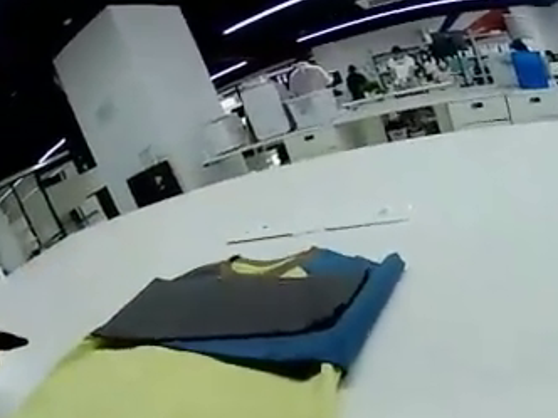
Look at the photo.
**Do you think pixel column 320, row 197 or the folded garment at column 251, row 303 is closer to the camera?**
the folded garment at column 251, row 303

**Do you think pixel column 120, row 368 or pixel column 229, row 143 is closer to the camera?**
pixel column 120, row 368

**Do you think pixel column 373, row 66 or pixel column 293, row 146 is closer to the camera?**
pixel column 293, row 146

**Do you think pixel column 347, row 111 or pixel column 365, row 116 is closer to the camera?**
pixel column 365, row 116

**In the actual world, pixel column 365, row 116 is how far from the folded garment at column 251, row 303? Write numbers in words.**
two hundred sixteen centimetres

**How far is pixel column 320, row 197 from pixel column 373, row 66? Write numbers in words.**
five hundred sixty-four centimetres

